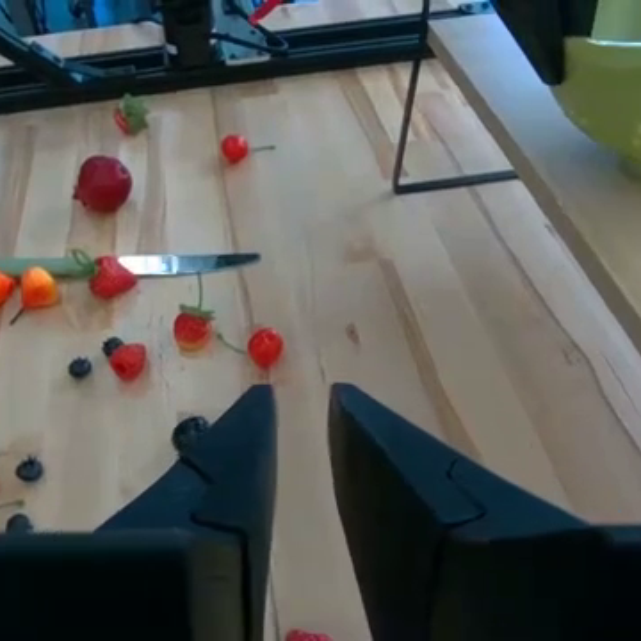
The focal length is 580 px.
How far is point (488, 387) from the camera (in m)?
0.376
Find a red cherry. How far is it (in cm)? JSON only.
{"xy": [264, 348], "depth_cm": 38.7}
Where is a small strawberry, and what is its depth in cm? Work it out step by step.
Location: (113, 278)
Edges: (91, 277), (136, 277)
Apparent size = 136 - 91 = 45 px
Real size ≈ 3.3 cm
Depth = focal length · real size / apparent size = 580 · 3.3 / 45 = 42.5 cm
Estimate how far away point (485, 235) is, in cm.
46.5
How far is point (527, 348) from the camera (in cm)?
39.3
